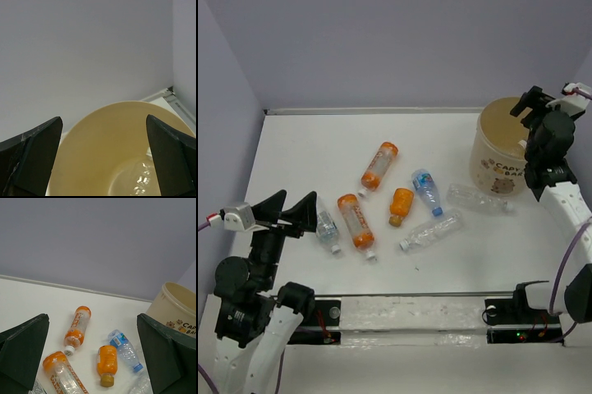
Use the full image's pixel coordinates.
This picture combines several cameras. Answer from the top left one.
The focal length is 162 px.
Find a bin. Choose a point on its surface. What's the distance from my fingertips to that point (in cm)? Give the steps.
Where the fingertips would meet: pixel (103, 120), depth ≈ 14.9 cm
Bin: pixel (96, 138), depth ≈ 32.9 cm
Ahead = object depth − fingertip depth = 32.9 − 14.9 = 18.0 cm
Right of the fingertips ≈ -2.1 cm
Down from the fingertips ≈ 6.1 cm
Straight-line distance = √(ahead² + right² + down²) = √(18.0² + (-2.1)² + 6.1²) = 19.1 cm
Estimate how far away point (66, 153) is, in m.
0.29
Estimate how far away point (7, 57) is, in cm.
39.3
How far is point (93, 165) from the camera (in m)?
0.34
